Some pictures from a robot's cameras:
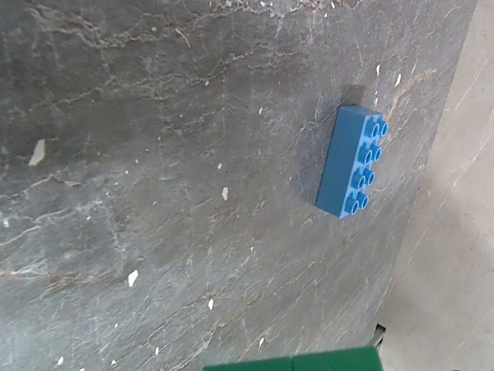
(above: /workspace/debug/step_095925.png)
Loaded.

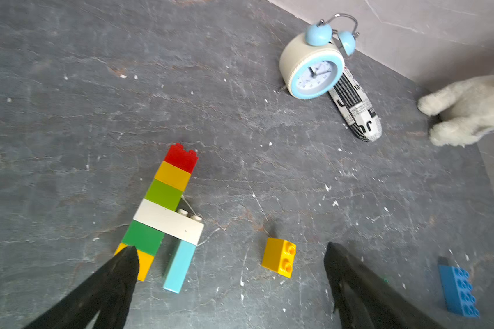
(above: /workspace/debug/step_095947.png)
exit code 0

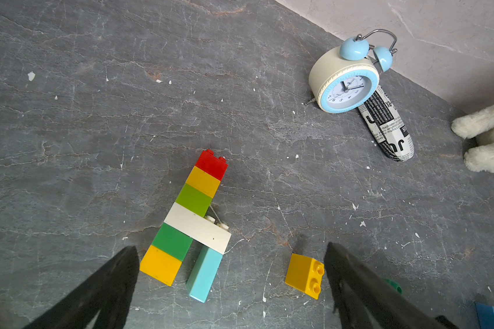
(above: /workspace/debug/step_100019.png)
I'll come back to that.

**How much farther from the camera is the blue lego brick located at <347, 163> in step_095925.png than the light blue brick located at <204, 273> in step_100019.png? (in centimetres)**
8.0 centimetres

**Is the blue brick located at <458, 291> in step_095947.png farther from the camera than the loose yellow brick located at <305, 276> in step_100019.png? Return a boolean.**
true

